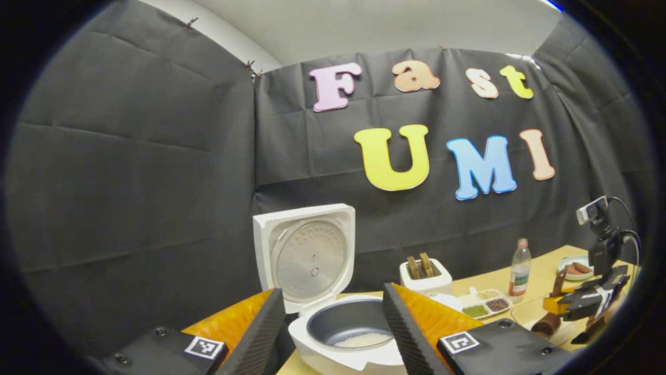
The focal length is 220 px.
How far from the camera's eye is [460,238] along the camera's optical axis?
84.0 centimetres

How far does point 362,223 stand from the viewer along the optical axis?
0.959m

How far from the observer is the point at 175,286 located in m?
0.553

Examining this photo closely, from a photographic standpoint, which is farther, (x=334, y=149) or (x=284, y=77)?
(x=284, y=77)

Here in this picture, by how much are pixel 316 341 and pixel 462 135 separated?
3.458 ft

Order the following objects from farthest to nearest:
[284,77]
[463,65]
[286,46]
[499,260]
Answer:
[286,46]
[284,77]
[463,65]
[499,260]

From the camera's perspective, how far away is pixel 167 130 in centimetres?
63.6

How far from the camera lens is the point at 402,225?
3.025 feet

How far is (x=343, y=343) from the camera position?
0.425 meters

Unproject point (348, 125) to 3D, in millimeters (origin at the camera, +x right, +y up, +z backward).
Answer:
(77, 350, -1039)

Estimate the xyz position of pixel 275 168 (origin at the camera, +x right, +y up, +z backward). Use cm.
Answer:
(-29.7, 10.9, -109.2)

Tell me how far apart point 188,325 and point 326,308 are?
22.97 inches

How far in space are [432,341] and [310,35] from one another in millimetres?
3009

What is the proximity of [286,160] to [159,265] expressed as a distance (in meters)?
0.803

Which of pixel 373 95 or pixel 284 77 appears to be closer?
pixel 373 95

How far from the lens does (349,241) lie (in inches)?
21.02

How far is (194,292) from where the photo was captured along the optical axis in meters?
0.621

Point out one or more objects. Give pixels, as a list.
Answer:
- white rice cooker [360,361]
